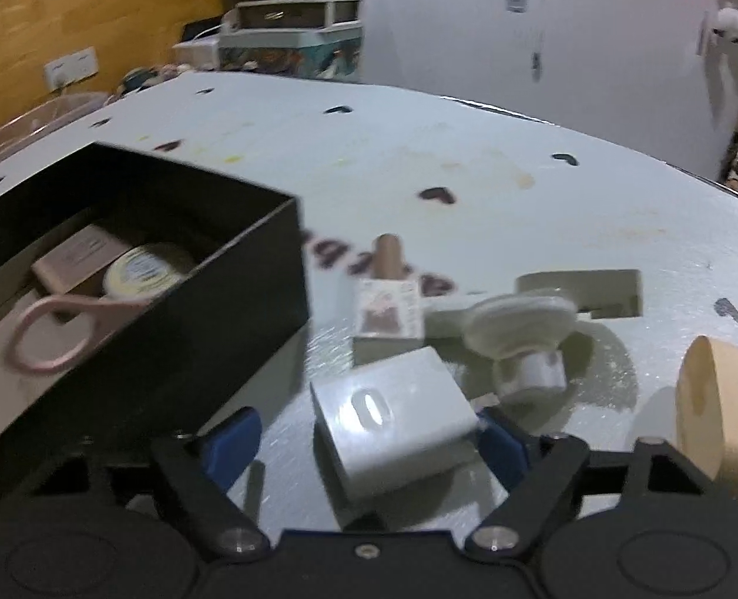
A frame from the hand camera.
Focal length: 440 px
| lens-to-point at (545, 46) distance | 37.7 inches. |
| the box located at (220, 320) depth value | 6.2 inches. |
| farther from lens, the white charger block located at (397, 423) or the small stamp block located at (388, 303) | The small stamp block. |
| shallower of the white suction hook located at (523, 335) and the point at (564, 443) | The point at (564, 443). |
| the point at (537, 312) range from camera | 6.3 inches. |
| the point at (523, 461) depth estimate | 3.8 inches. |
